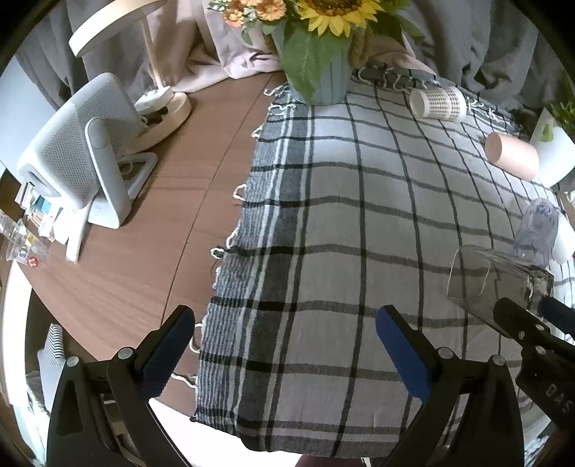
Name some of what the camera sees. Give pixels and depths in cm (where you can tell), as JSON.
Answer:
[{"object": "round wooden table", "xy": [144, 259], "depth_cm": 22.2}, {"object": "lamp", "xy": [158, 108], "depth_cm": 30.7}, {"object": "grey fan", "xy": [79, 151]}]

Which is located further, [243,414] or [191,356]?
[191,356]

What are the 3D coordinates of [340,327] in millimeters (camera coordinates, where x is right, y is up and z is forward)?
(46, -69, 171)

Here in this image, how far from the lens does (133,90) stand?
39.7cm

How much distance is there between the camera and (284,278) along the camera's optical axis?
0.194 metres

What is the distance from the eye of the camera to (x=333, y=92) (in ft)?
0.928

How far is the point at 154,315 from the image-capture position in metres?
0.193

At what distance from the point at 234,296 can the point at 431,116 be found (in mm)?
404

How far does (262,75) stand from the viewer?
1.297ft

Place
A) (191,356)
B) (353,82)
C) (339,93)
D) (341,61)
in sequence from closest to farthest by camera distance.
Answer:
(191,356), (341,61), (339,93), (353,82)

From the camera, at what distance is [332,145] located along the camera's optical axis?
258mm

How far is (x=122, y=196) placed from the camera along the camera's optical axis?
0.718ft

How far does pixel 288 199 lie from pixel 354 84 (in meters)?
0.319

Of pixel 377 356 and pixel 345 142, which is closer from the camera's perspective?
pixel 377 356

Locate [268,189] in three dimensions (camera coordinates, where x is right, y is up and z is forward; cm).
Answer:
(-1.8, 6.0, 23.5)

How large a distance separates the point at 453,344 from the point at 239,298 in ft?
0.688

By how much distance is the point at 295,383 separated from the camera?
0.154 metres

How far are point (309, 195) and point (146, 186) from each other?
0.239 meters
